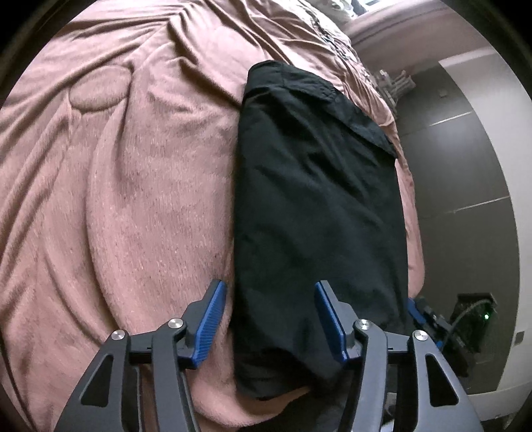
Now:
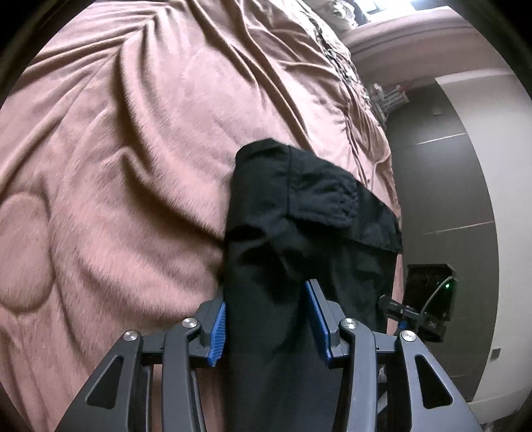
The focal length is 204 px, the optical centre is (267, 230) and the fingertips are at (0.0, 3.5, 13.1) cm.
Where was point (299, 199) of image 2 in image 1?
[290, 82]
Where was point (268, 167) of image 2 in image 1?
[268, 69]
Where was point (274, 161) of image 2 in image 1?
[272, 67]
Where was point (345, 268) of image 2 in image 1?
[339, 139]
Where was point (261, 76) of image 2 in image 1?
[264, 44]
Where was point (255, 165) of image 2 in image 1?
[260, 70]
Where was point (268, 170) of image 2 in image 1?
[268, 70]
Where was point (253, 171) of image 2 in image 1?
[259, 72]
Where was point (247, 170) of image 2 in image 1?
[255, 72]
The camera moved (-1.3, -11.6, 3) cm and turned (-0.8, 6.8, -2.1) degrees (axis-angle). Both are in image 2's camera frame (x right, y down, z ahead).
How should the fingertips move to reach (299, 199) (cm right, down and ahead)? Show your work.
Match in image 1: (290, 82)
Lens distortion: too large to triangulate
Depth by eye ≈ 11.3 cm
Right of the camera = (x − centre x) × depth / focal length = (299 − 267) × 11.3 / 204 = 1.8 cm
Down from the camera = (y − centre y) × depth / focal length = (199 − 230) × 11.3 / 204 = -1.7 cm
From the fingertips = (right, down, depth) − fingertips = (1.8, -1.7, 11.3) − (0.0, 3.5, 13.1) = (1.8, -5.2, -1.8) cm
Between the fingers? no
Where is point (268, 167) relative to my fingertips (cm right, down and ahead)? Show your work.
Match in image 1: (268, 69)
Lens distortion: too large to triangulate
Depth by eye ≈ 11.1 cm
Right of the camera = (x − centre x) × depth / focal length = (268 − 267) × 11.1 / 204 = 0.1 cm
Down from the camera = (y − centre y) × depth / focal length = (167 − 230) × 11.1 / 204 = -3.4 cm
From the fingertips = (right, down, depth) − fingertips = (0.1, -3.4, 11.1) − (0.0, 3.5, 13.1) = (0.1, -6.9, -2.0) cm
Between the fingers? no
